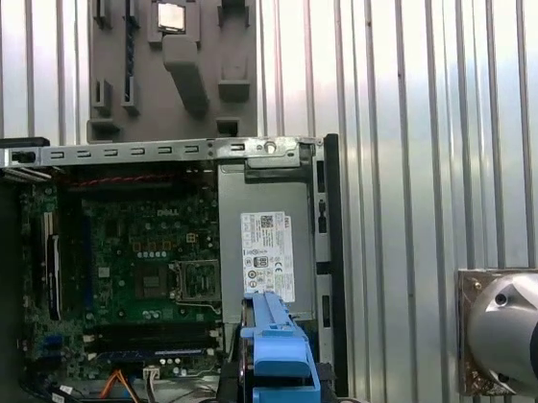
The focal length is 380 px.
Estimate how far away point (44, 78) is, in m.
0.487
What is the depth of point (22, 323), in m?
0.458
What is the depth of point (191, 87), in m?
0.412
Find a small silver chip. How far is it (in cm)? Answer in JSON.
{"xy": [175, 19], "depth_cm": 47.4}
